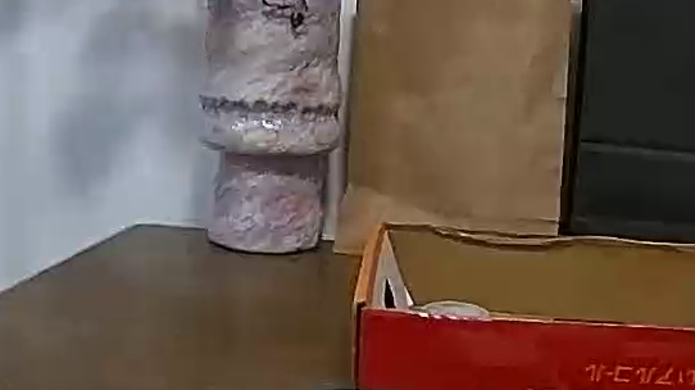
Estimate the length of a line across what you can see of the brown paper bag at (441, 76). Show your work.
Actual size ≈ 20.3 cm
Opposite edges: (351, 69), (567, 86)
Size in the image = √((567 − 351)² + (86 − 69)²) = 217 px
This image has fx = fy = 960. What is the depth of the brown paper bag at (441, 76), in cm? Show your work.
Distance = focal length × actual size ÷ size in the image = 960 × 20.3 ÷ 217 = 89.8 cm
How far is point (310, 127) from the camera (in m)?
0.849
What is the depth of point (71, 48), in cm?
98.6
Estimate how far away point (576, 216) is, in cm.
81.5
